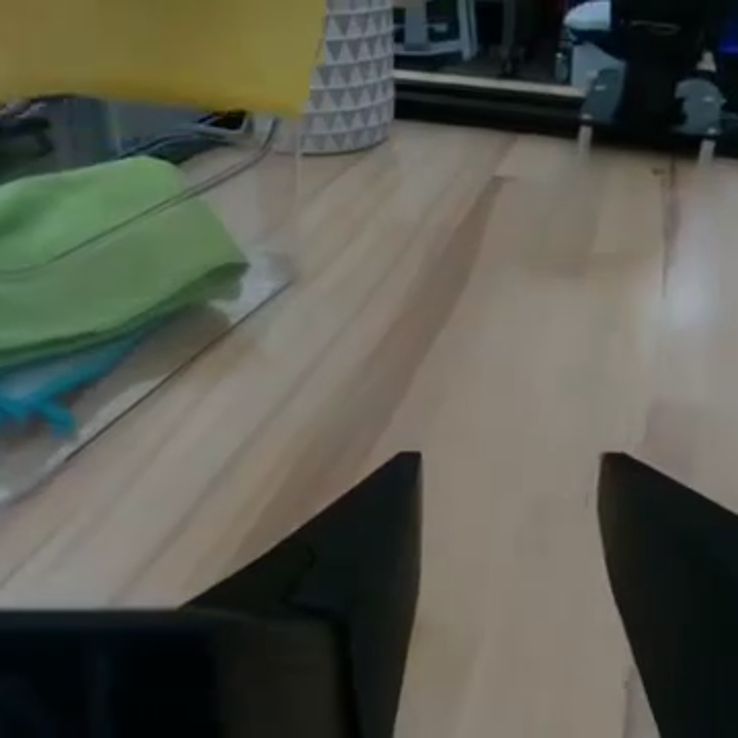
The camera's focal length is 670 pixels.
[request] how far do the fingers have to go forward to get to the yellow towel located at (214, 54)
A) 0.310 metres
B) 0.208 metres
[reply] B
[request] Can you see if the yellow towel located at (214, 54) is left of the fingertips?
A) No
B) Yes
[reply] B
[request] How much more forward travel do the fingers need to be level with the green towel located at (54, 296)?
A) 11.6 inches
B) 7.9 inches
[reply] B
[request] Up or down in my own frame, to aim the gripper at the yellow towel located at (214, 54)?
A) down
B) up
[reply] B
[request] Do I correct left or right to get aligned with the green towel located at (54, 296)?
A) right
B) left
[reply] B
